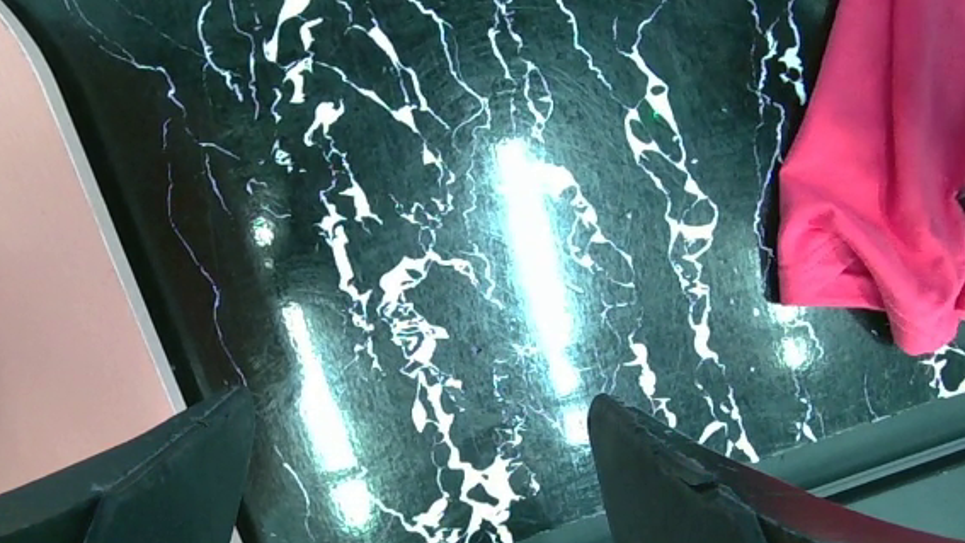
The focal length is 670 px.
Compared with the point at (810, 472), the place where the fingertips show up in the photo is higher.
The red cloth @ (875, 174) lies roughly 282 mm from the fingertips.
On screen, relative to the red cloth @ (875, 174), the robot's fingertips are lower.
